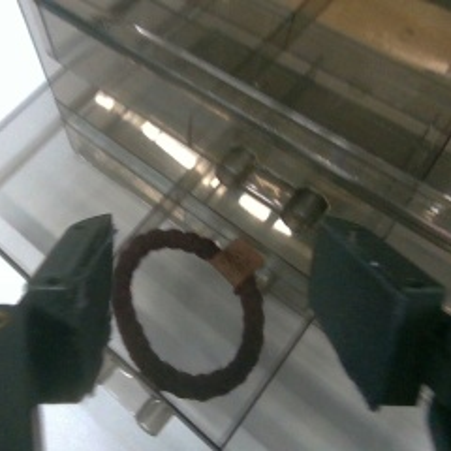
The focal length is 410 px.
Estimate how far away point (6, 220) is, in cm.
22.2
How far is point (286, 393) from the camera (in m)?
0.181
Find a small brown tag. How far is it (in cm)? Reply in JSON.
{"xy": [237, 260], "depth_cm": 15.5}
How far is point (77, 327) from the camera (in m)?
0.072
